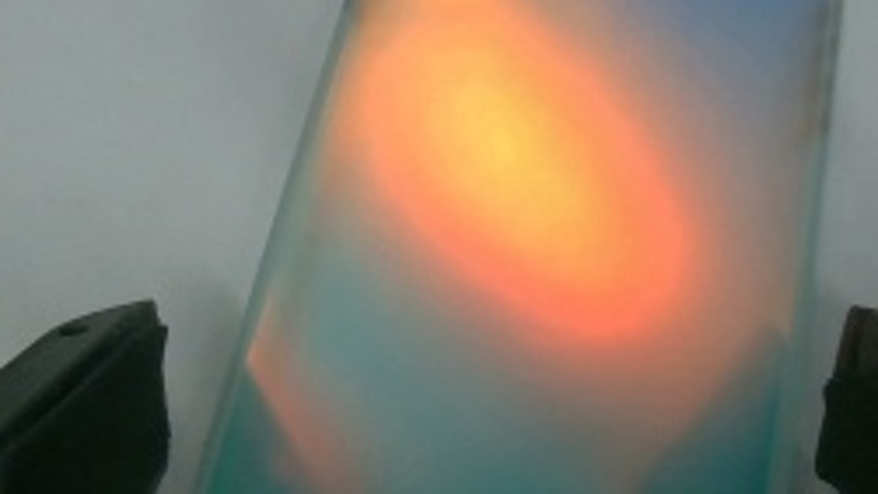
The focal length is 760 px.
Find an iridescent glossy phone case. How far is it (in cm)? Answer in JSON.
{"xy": [515, 320], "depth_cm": 11.2}
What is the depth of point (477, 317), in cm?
11.2
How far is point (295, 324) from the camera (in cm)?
11.3
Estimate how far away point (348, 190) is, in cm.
11.8
